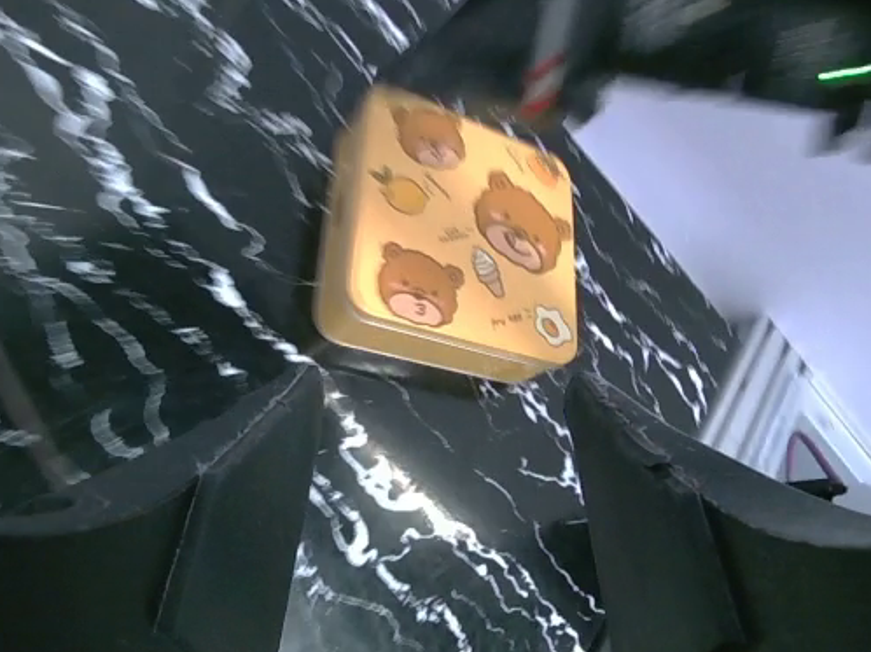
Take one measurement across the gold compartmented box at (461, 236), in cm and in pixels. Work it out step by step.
Real size ~ 18.8 cm
Opposite edges: (328, 216), (572, 254)
Size in pixels = sqrt((572 - 328)**2 + (254 - 216)**2) = 247 px
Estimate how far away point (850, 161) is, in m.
0.606
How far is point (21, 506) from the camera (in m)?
0.346
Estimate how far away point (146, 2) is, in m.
0.489
